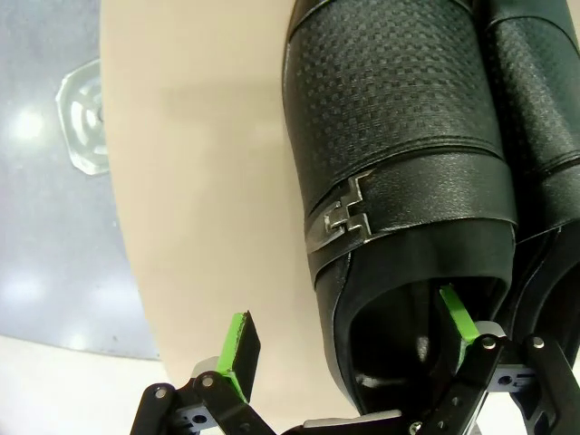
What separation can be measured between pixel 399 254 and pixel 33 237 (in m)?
1.597

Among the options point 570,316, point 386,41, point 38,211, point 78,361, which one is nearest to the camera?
point 386,41

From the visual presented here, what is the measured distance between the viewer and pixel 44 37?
0.801 m

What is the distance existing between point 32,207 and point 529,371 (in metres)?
1.572

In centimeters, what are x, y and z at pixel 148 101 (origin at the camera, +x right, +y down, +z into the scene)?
(-7.9, -7.0, 15.3)

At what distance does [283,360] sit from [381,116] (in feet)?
0.597

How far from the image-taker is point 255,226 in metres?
0.183

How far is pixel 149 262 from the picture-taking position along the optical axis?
0.626 ft

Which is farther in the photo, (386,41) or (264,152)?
(264,152)

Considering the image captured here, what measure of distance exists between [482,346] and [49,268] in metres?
1.637

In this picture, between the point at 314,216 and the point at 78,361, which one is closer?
the point at 314,216

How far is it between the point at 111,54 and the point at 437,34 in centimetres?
16.2

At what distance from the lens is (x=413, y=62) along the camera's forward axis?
103 mm

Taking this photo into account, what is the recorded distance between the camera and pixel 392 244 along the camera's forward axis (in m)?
0.098

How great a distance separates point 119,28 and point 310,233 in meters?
0.150

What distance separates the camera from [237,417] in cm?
7.8

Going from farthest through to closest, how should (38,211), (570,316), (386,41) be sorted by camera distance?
(38,211), (570,316), (386,41)

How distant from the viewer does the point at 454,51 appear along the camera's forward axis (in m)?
0.103

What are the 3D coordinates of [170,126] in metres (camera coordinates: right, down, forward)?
(-0.067, -0.057, 0.159)

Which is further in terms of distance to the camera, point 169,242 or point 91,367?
point 91,367

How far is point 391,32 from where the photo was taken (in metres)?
0.105

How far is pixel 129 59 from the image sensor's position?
142 mm

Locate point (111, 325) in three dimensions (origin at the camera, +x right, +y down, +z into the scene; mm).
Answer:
(-873, 435, 1333)
